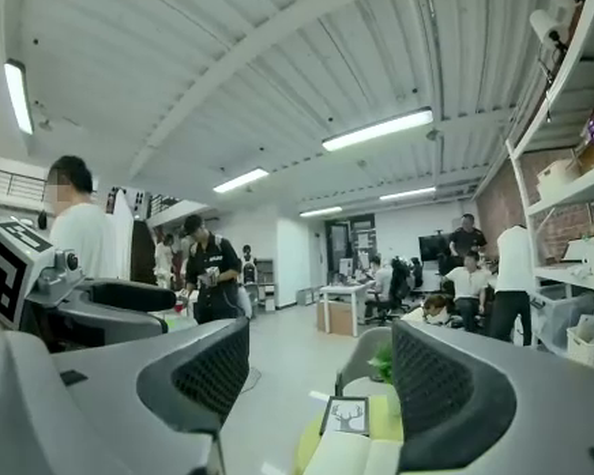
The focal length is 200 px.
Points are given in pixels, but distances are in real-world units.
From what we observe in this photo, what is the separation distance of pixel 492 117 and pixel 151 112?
4269 mm

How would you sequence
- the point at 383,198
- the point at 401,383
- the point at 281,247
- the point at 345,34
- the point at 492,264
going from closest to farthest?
the point at 401,383 < the point at 345,34 < the point at 492,264 < the point at 383,198 < the point at 281,247

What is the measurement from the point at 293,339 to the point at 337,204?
10.668ft

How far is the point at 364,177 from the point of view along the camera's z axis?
4.038 meters

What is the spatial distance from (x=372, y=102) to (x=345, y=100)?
1.052ft

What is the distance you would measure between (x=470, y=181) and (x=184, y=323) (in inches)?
227.32

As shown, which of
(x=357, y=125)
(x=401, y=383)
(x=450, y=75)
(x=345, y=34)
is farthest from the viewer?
(x=357, y=125)

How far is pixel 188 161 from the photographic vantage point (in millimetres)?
3136

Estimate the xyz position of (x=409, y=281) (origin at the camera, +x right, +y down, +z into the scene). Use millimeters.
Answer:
(1853, 759, 3082)

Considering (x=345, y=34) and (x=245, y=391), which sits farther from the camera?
(x=245, y=391)

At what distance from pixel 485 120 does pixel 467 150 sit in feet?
3.391

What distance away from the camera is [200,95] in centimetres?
158.9

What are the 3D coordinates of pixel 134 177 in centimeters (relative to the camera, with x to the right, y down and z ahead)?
(-317.3, -108.0, 337.0)

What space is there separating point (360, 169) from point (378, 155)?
535 mm

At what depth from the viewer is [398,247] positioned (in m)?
4.872

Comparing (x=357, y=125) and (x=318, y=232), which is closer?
(x=357, y=125)

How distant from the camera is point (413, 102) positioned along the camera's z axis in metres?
1.810

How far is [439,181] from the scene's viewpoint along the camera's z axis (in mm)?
3725

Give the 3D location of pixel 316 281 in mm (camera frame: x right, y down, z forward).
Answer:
(542, 1232, 5694)

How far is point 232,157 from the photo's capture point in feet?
10.206

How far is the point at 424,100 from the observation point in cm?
174.0

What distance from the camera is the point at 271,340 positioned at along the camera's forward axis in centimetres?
303.6

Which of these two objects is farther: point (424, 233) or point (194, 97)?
point (424, 233)
